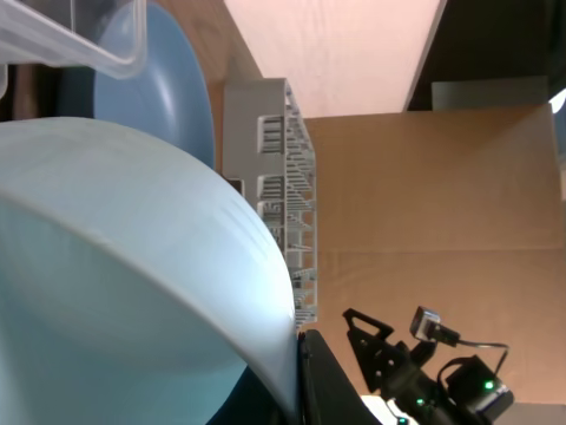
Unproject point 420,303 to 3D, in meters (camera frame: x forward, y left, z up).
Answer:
(1.070, -0.387, -0.257)

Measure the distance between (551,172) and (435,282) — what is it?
437 millimetres

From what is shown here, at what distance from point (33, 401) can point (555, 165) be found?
4.097 ft

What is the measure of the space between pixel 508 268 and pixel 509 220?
0.133m

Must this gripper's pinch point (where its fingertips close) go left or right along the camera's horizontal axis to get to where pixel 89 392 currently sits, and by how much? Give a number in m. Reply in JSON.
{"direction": "left", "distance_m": 0.064}

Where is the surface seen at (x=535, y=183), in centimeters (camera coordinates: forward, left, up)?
(104.0, -69.9, 8.0)

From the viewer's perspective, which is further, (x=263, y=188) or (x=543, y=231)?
(x=543, y=231)

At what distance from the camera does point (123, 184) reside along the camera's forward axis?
2.50 inches

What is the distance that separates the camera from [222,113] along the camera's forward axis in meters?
0.603

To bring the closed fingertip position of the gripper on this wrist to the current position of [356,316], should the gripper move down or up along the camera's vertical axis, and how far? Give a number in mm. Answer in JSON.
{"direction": "down", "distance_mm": 132}

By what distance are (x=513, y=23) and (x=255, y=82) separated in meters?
0.734

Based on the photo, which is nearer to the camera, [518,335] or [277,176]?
[277,176]

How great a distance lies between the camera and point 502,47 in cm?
101.2

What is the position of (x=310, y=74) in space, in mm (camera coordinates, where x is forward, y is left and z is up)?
(874, -63, 314)

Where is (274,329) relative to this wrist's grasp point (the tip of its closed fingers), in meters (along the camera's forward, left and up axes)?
(-0.027, 0.002, 0.013)

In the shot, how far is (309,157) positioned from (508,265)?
0.621 m

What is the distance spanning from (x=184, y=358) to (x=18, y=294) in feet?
0.180

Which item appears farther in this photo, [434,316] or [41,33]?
[434,316]

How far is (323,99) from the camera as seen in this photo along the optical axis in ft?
3.358

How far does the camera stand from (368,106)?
108.2 cm

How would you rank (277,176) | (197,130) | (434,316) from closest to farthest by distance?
1. (197,130)
2. (434,316)
3. (277,176)

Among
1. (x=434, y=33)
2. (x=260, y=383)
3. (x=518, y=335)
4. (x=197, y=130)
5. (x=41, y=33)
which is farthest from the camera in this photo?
(x=518, y=335)

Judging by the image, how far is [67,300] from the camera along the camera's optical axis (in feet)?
0.414

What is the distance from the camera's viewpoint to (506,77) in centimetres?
112.3

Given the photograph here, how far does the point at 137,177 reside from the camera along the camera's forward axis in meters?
0.068

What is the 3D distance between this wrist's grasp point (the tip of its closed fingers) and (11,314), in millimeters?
86

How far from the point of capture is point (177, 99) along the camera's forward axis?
0.391 metres
